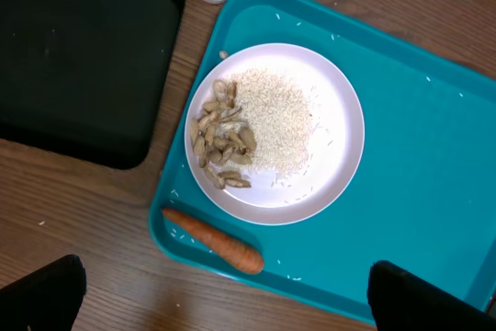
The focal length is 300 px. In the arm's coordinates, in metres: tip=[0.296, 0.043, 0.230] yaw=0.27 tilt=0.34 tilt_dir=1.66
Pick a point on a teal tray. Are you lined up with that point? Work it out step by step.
Teal tray: pixel (423, 214)
Spot straight below the gripper: (213, 171)
Error right in the image ≈ 0.248 m
Error up in the image ≈ -0.052 m
Image right, in the arm's axes = (cos(yaw), sin(yaw)) = (cos(0.27), sin(0.27)) = (0.964, 0.267)
Image up, in the arm's axes = (-sin(yaw), cos(yaw)) = (-0.267, 0.964)
Move = error right · image right + error up · image up = 0.248 · (0.964, 0.267) + (-0.052) · (-0.267, 0.964) = (0.253, 0.016) m
New position = tip + move = (0.296, 0.043) + (0.253, 0.016) = (0.549, 0.059) m
Length of the move = √(0.253² + 0.016²) = 0.254 m
Lined up (within 0.02 m)? 0.254 ≥ 0.02, so no
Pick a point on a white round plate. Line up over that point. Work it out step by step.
White round plate: pixel (278, 202)
Spot straight below the gripper: (213, 171)
Error right in the image ≈ 0.073 m
Error up in the image ≈ -0.036 m
Image right, in the arm's axes = (cos(yaw), sin(yaw)) = (cos(0.27), sin(0.27)) = (0.964, 0.267)
Image up, in the arm's axes = (-sin(yaw), cos(yaw)) = (-0.267, 0.964)
Move = error right · image right + error up · image up = 0.073 · (0.964, 0.267) + (-0.036) · (-0.267, 0.964) = (0.080, -0.015) m
New position = tip + move = (0.296, 0.043) + (0.080, -0.015) = (0.376, 0.028) m
Length of the move = √(0.080² + (-0.015)²) = 0.081 m
Already lined up (within 0.02 m)? 0.081 ≥ 0.02, so no
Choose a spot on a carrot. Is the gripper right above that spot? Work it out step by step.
Carrot: pixel (238, 253)
Spot straight below the gripper: (213, 171)
Error right in the image ≈ 0.027 m
Error up in the image ≈ -0.086 m
Image right, in the arm's axes = (cos(yaw), sin(yaw)) = (cos(0.27), sin(0.27)) = (0.964, 0.267)
Image up, in the arm's axes = (-sin(yaw), cos(yaw)) = (-0.267, 0.964)
Move = error right · image right + error up · image up = 0.027 · (0.964, 0.267) + (-0.086) · (-0.267, 0.964) = (0.049, -0.076) m
New position = tip + move = (0.296, 0.043) + (0.049, -0.076) = (0.345, -0.033) m
Length of the move = √(0.049² + (-0.076)²) = 0.090 m
Lined up (within 0.02 m)? 0.090 ≥ 0.02, so no
